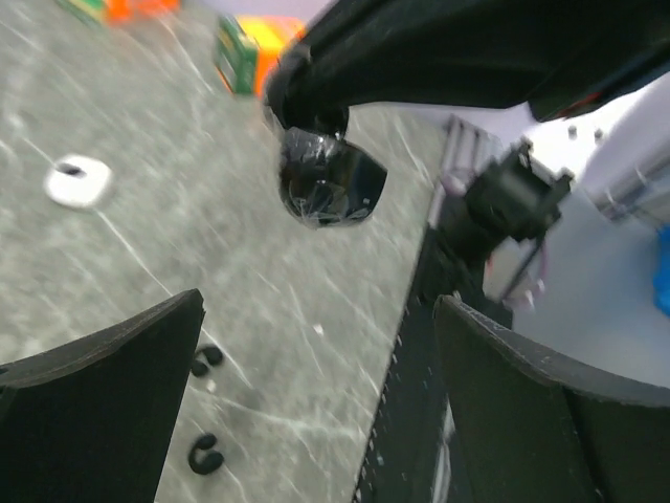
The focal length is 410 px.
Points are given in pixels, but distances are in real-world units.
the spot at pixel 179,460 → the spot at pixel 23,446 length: 25 centimeters.
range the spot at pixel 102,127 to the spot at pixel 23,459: 45 centimeters.
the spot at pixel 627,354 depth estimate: 49 centimeters.
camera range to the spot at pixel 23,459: 6 centimeters.
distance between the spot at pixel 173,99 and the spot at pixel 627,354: 63 centimeters.
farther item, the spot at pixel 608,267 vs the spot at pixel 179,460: The spot at pixel 608,267.
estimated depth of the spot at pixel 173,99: 49 centimeters.
